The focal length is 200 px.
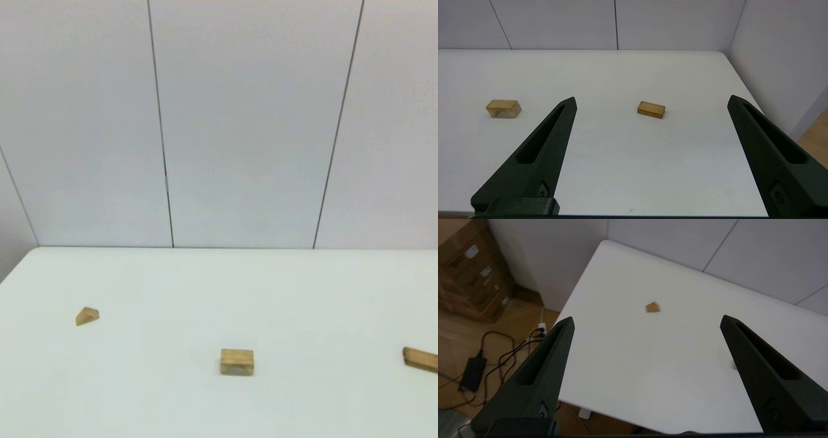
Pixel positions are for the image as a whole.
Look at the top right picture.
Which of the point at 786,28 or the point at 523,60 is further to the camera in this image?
the point at 523,60

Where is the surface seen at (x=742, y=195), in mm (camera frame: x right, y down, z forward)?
(165, 128, 296)

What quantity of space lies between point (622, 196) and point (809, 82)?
39.7cm

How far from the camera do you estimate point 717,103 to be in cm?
46.4

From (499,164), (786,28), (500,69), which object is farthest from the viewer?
(500,69)

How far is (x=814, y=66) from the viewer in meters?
0.358

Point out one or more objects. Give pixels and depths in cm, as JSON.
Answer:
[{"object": "arched block", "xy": [503, 108], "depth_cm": 42.2}, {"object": "rectangular block", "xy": [651, 110], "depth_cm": 42.9}]

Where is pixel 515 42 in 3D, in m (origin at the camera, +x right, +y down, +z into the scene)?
(-0.424, -0.245, 0.699)

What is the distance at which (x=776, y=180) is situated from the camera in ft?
0.258

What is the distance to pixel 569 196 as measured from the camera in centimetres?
29.9

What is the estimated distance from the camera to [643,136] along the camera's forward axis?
389 mm

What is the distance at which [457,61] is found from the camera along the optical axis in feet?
2.143

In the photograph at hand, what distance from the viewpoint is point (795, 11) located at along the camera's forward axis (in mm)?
401

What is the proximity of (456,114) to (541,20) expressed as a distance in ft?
1.230

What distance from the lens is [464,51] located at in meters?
0.716

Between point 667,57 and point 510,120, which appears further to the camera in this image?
point 667,57

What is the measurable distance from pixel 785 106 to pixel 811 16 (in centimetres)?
17.6

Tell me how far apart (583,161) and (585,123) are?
96mm
